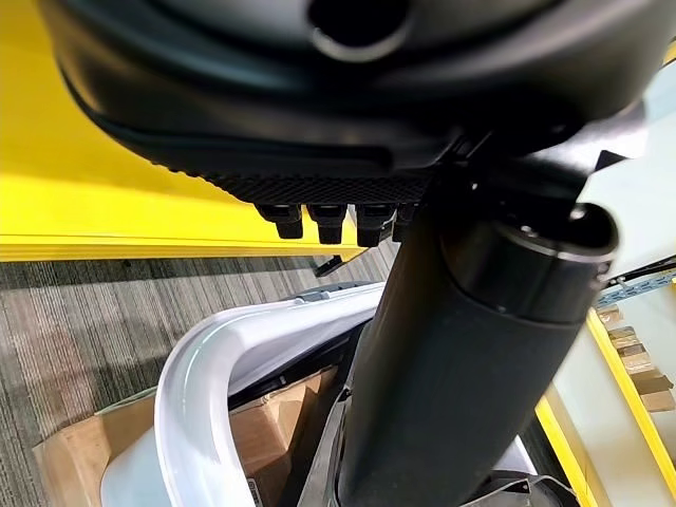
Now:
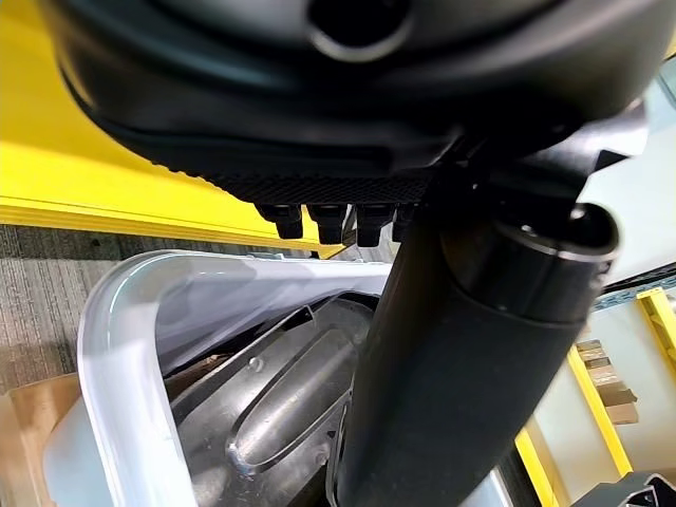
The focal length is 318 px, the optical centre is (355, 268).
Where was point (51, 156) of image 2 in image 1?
[80, 189]
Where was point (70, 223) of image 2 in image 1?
[104, 254]
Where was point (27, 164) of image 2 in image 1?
[58, 199]
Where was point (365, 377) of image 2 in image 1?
on the gripper
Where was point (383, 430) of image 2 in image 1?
on the gripper
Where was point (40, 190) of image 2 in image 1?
[73, 225]
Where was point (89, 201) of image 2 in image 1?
[121, 231]
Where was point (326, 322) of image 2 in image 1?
hidden
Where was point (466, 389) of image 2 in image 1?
on the gripper
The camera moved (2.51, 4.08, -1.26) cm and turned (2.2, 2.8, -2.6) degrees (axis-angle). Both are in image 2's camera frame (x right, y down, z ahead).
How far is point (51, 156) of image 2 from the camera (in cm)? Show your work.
Same point in image 1: (80, 189)
Lens distortion: too large to triangulate
Depth by eye: about 39.4 cm
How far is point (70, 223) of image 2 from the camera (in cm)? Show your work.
Same point in image 1: (104, 254)
Lens distortion: small
Without the rotation = (104, 254) rotated by (-2.2, -2.8, 2.6) degrees = (79, 254)
Shift in y = 254 - 223 = 31 px
Pixels from centre = 254 - 268 = -14 px
Depth = (focal length * move down - pixels from centre * move ahead) / shift = (318 * 4.08 - (-14) * (-1.26)) / 31 = (1297.44 - 17.64) / 31 = 1279.8 / 31 = 41.3 cm
